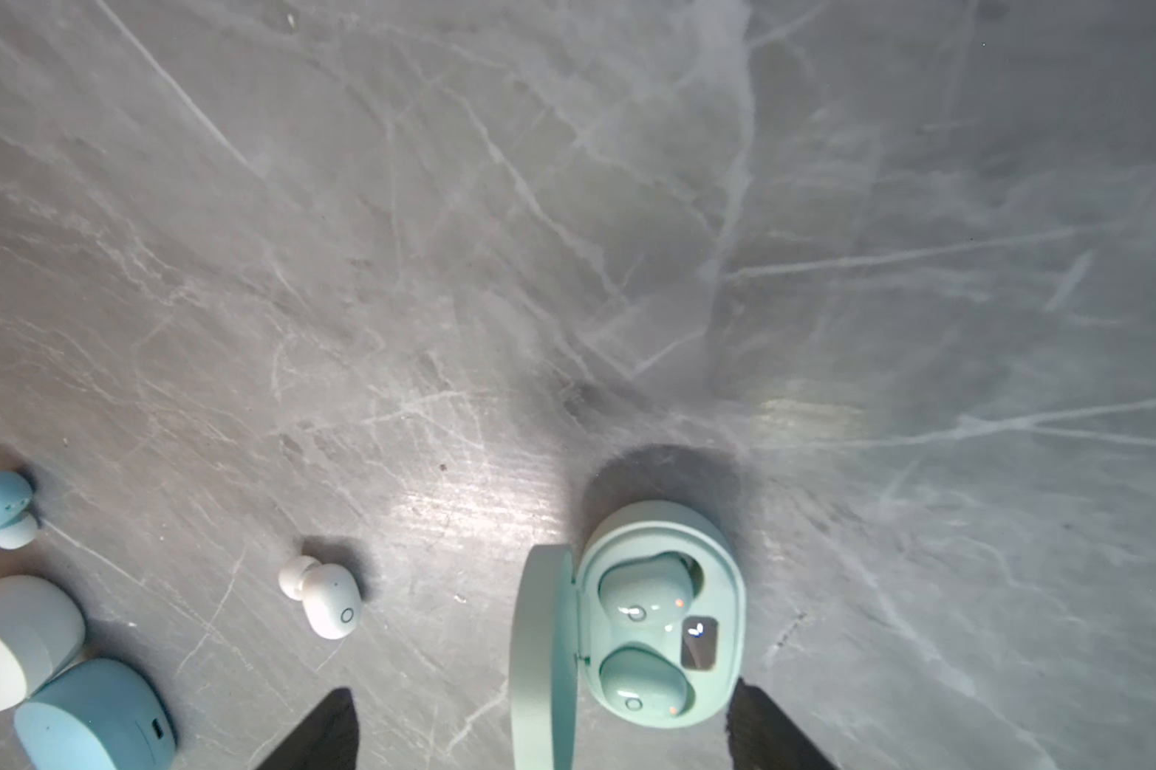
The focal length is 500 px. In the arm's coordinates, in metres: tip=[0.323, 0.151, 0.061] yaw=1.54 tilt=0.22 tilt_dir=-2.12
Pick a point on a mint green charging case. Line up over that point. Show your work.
Mint green charging case: at (553, 647)
Spot straight below the gripper: (549, 713)
Error right in the image: about 0.000 m
Error up in the image: about 0.010 m
Image right, in the arm's axes = (cos(yaw), sin(yaw)) = (cos(1.54), sin(1.54)) = (0.031, 1.000)
Image up, in the arm's axes = (-sin(yaw), cos(yaw)) = (-1.000, 0.031)
Move = error right * image right + error up * image up = 0.000 * (0.031, 1.000) + 0.010 * (-1.000, 0.031) = (-0.010, 0.000) m
New position = tip + move = (0.323, 0.151) + (-0.010, 0.000) = (0.313, 0.151) m
Distance to move = sqrt((-0.010)^2 + 0.000^2) = 0.010 m
Already lined up (within 0.02 m)? 0.010 < 0.02, so yes
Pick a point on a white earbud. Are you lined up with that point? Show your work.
White earbud: at (317, 582)
Spot straight below the gripper: (549, 713)
Error right in the image: about -0.077 m
Error up in the image: about -0.009 m, after correcting for the viewing angle (in raw pixels, the point is above the landing spot)
Image right, in the arm's axes = (cos(yaw), sin(yaw)) = (cos(1.54), sin(1.54)) = (0.031, 1.000)
Image up, in the arm's axes = (-sin(yaw), cos(yaw)) = (-1.000, 0.031)
Move = error right * image right + error up * image up = -0.077 * (0.031, 1.000) + (-0.009) * (-1.000, 0.031) = (0.007, -0.077) m
New position = tip + move = (0.323, 0.151) + (0.007, -0.077) = (0.330, 0.074) m
Distance to move = sqrt(0.007^2 + (-0.077)^2) = 0.077 m
Lined up (within 0.02 m)? 0.077 >= 0.02, so no
